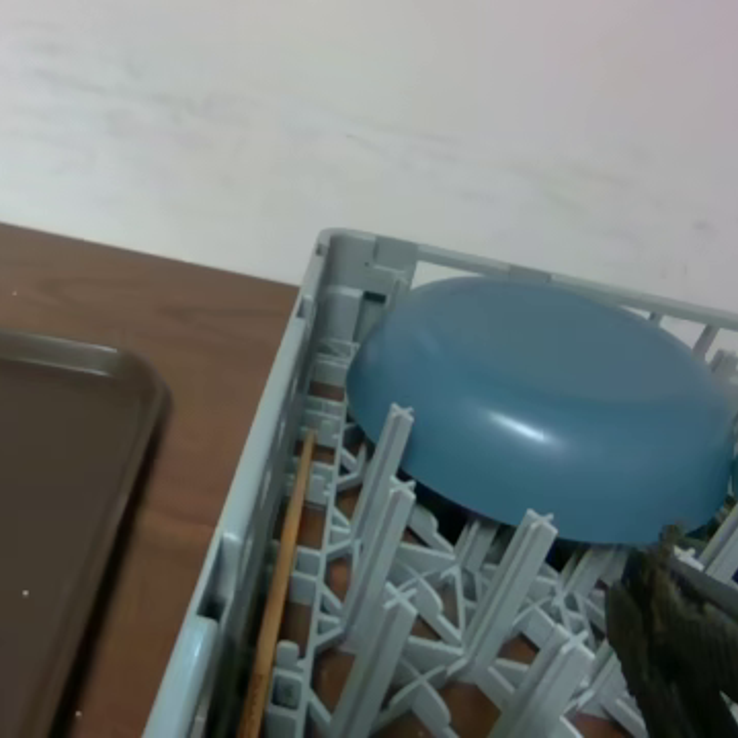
What's the straight-line gap from fingertip to the wooden stick at [261, 679]?
Answer: ~17.3 cm
